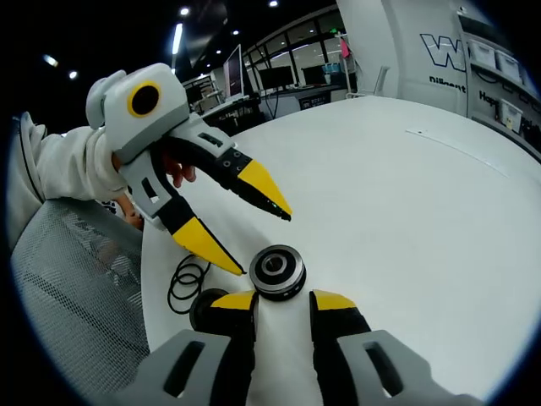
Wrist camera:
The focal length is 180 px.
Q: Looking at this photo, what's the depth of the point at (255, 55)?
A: 347 cm
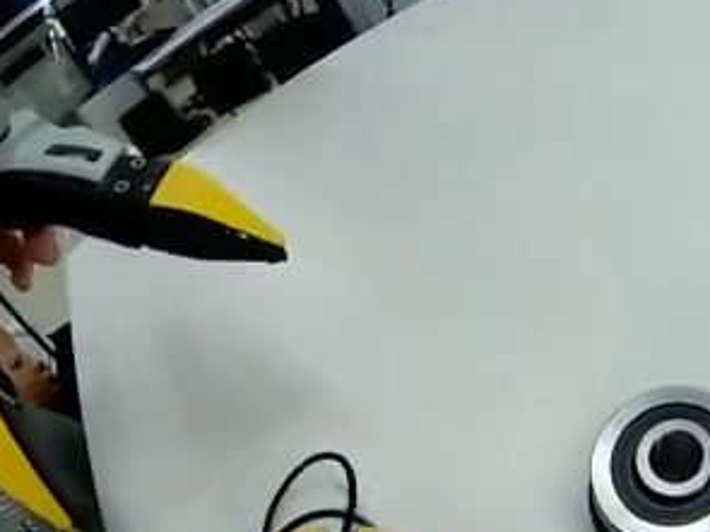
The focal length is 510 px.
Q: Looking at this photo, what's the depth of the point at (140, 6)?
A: 320 cm
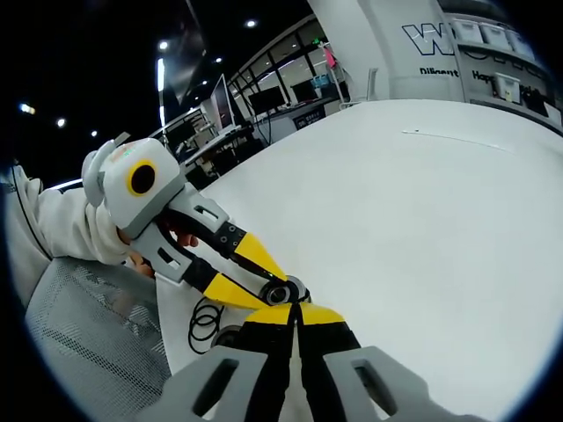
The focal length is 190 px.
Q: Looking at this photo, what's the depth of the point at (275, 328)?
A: 7 cm
